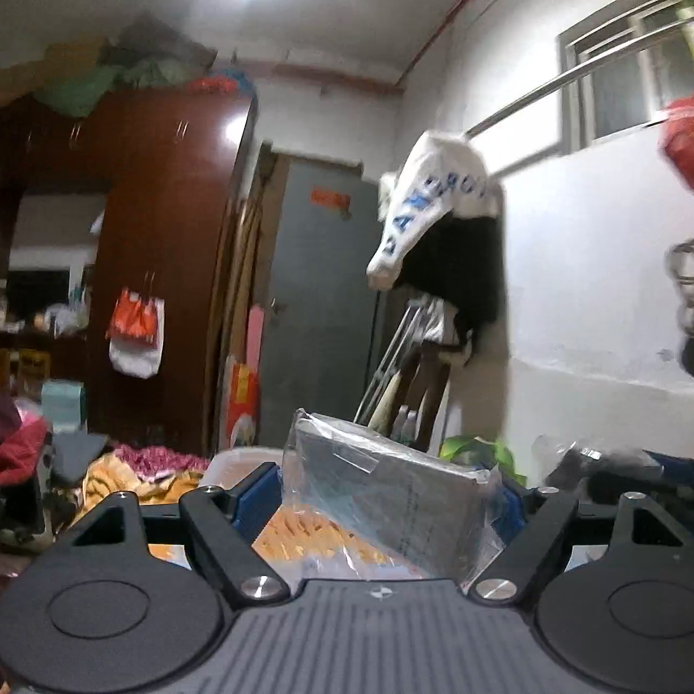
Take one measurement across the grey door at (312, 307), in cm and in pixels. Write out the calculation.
Physical size ≈ 75.7 cm
Edge pixels: (266, 301), (374, 315)
Size in pixels = √((374 - 266)² + (315 - 301)²) = 109 px
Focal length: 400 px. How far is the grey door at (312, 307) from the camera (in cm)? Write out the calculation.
Distance from the camera = focal length × physical size / size in pixels = 400 × 75.7 / 109 = 277.8 cm
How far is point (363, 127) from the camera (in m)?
2.68
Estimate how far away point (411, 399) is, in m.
1.82
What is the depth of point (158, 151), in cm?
184.5
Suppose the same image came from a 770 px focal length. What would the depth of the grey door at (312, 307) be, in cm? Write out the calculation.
Distance from the camera = focal length × physical size / size in pixels = 770 × 75.7 / 109 = 534.8 cm
